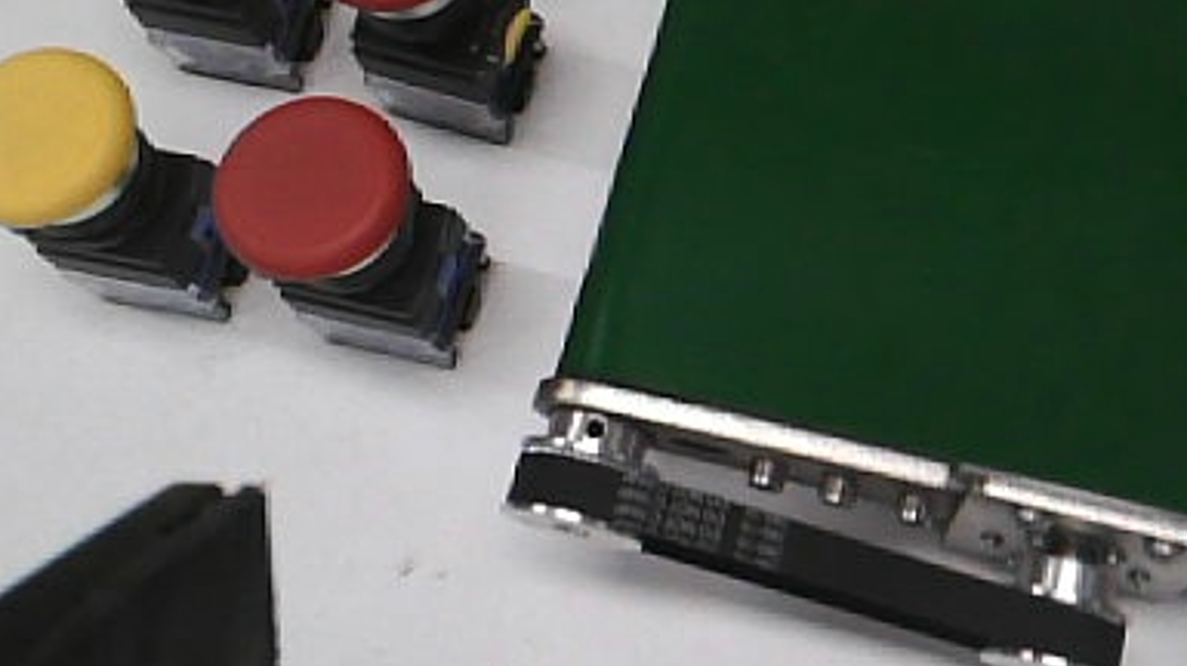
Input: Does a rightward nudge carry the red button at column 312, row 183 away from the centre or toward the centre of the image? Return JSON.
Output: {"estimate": "toward the centre"}
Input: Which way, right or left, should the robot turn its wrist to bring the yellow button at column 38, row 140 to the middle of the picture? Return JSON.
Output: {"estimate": "left"}
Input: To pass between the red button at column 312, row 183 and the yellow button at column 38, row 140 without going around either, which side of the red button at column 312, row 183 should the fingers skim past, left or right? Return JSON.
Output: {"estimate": "left"}
